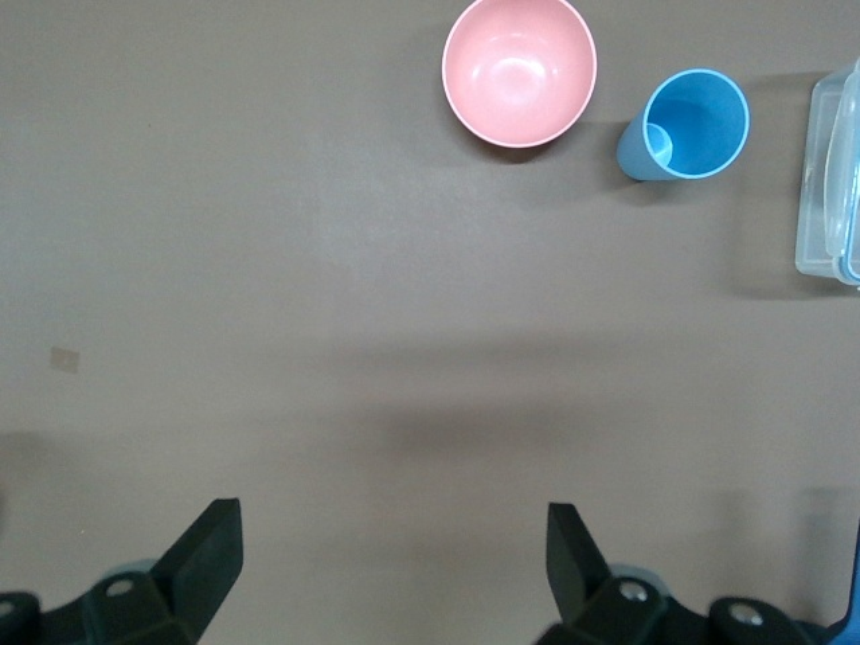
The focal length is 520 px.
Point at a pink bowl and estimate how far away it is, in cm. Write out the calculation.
Position in the image: (520, 57)
Endpoints: (442, 73), (595, 73)
Span in the image = 595 - 442 = 153 px
Real span ≈ 13.5 cm
Distance from the camera = focal length · real span / span in the image = 520 · 13.5 / 153 = 45.9 cm
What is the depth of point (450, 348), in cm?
53.8
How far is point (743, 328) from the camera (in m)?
0.530
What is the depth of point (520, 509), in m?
0.559
